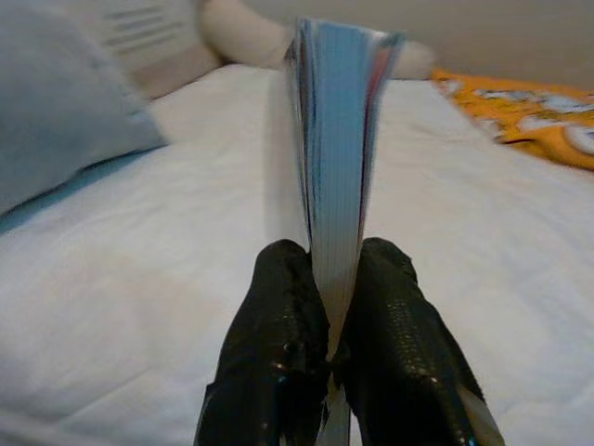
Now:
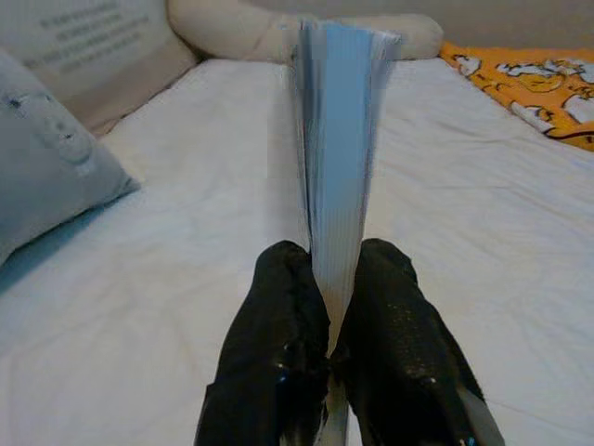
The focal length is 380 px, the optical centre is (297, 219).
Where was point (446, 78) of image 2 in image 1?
[429, 95]
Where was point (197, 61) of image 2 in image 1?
[220, 64]
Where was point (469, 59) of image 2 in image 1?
[451, 82]
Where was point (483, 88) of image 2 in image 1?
[456, 105]
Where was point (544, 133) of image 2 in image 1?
[495, 138]
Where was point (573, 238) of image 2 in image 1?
[488, 204]
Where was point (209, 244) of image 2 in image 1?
[218, 182]
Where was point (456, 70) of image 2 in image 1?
[439, 90]
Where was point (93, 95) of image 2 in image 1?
[135, 77]
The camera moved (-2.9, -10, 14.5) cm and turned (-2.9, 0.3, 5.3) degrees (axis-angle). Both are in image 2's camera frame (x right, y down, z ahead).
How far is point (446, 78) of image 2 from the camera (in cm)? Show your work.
In image 1: (429, 95)
Lens distortion: small
Corrected for the turn = (429, 95) rotated by (2.9, -0.3, -5.3) degrees = (416, 62)
Parallax in x = 416 - 446 = -30 px
Pixels from centre = 416 - 297 = 119 px
Depth = (focal length × move right - pixels from centre × move ahead) / parallax = (380 × (-2.9) - 119 × 14.5) / (-30) = (-1102 - 1725.5) / (-30) = -2827.5 / (-30) = 94.2 cm
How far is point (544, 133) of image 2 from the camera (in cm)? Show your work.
In image 1: (495, 138)
Lens distortion: small
Corrected for the turn = (495, 138) rotated by (2.9, -0.3, -5.3) degrees = (486, 100)
Parallax in x = 486 - 544 = -58 px
Pixels from centre = 486 - 297 = 189 px
Depth = (focal length × move right - pixels from centre × move ahead) / parallax = (380 × (-2.9) - 189 × 14.5) / (-58) = (-1102 - 2740.5) / (-58) = -3842.5 / (-58) = 66.2 cm
